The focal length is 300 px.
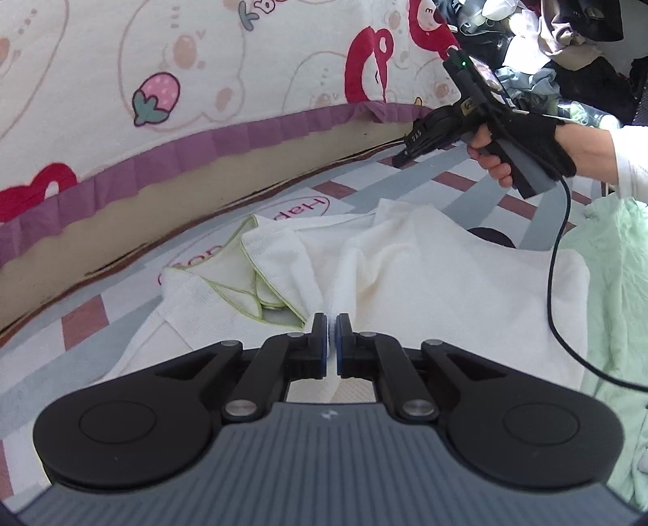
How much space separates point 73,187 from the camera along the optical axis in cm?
27.1

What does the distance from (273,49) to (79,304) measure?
46.2 cm

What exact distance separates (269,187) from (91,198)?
297 mm

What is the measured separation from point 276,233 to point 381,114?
365mm

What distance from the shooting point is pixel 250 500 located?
1.41 inches

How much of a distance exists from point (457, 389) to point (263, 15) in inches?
19.74

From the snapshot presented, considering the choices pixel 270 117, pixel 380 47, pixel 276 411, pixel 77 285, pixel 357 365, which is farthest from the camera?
pixel 380 47

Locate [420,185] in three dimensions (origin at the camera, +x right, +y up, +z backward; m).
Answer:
(0.165, 0.114, -0.512)

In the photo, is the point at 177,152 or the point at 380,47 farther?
the point at 380,47

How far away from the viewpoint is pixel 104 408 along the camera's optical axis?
1.95 inches

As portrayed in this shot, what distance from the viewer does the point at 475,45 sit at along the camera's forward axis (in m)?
0.662

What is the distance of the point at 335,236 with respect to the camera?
340 mm

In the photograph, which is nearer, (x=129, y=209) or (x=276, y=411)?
(x=276, y=411)

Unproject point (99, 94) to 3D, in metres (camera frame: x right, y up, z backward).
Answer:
(-0.275, 0.188, -0.248)

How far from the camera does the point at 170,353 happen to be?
0.217m

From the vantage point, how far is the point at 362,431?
0.053 metres

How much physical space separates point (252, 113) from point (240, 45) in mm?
112

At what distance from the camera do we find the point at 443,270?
29.0cm

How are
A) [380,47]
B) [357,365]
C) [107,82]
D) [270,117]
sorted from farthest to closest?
[380,47] > [270,117] > [107,82] > [357,365]

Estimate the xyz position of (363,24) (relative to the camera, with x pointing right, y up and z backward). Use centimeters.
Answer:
(6.9, 43.5, -46.0)

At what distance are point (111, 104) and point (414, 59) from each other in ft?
2.234

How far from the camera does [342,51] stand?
47.2cm

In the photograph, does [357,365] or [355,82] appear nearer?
[357,365]
